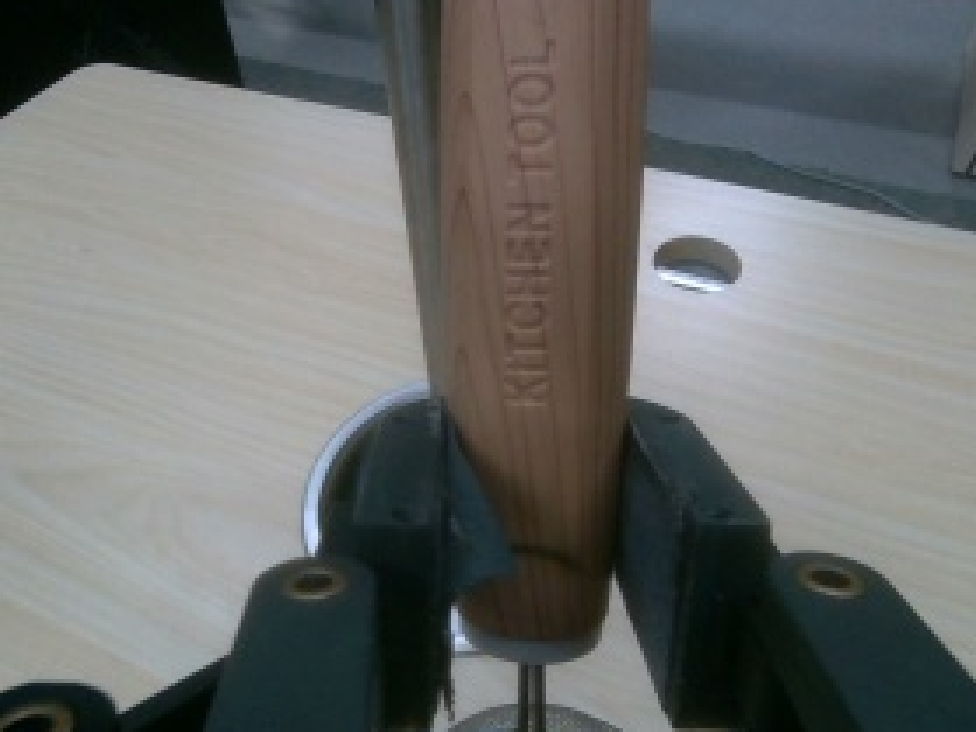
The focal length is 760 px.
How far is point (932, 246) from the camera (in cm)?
44.6
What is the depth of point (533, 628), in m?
0.101
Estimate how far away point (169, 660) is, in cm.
31.1
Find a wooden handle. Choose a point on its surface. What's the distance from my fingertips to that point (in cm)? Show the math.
Where the fingertips would meet: pixel (520, 453), depth ≈ 11.2 cm
Wooden handle: pixel (540, 47), depth ≈ 8.0 cm
Forward = object depth − fingertip depth = 8.0 − 11.2 = -3.2 cm
Right of the fingertips ≈ 0.0 cm
Down from the fingertips ≈ -4.5 cm
Straight-line distance = √(forward² + right² + down²) = √((-3.2)² + 0.0² + (-4.5)²) = 5.5 cm
